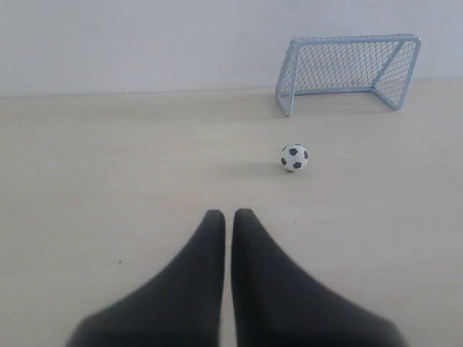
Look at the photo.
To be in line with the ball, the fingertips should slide 78mm right.
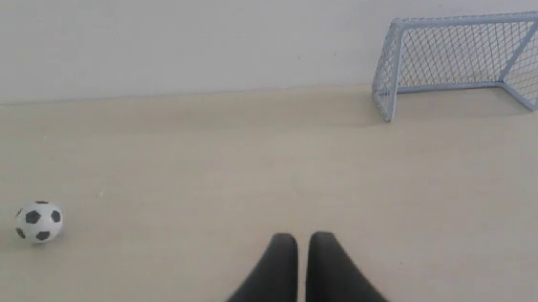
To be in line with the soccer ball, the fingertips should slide 229mm left.
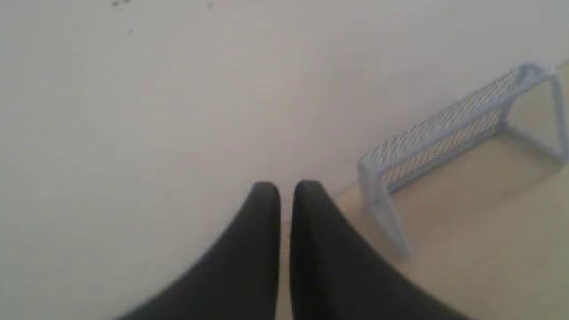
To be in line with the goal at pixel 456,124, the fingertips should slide 151mm right.
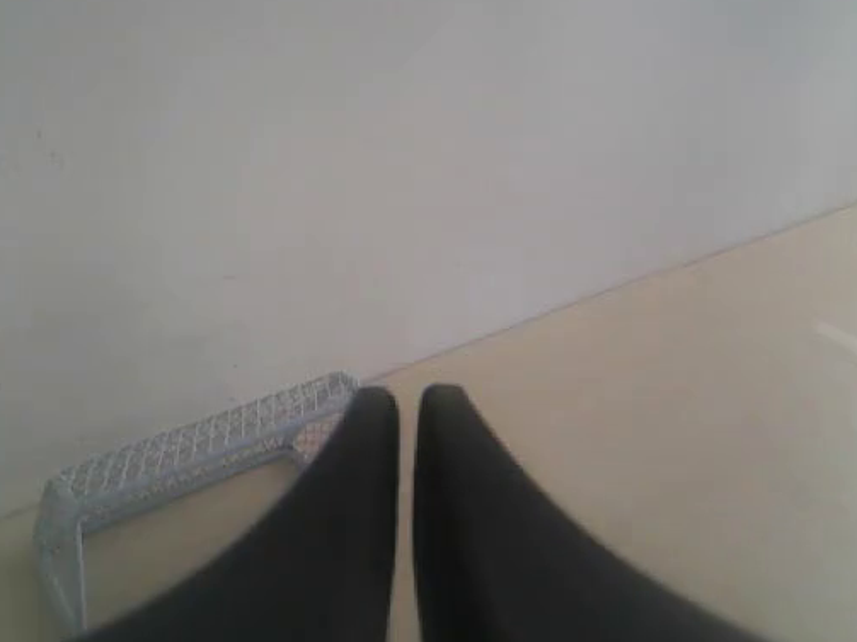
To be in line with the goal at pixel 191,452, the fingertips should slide 132mm left.
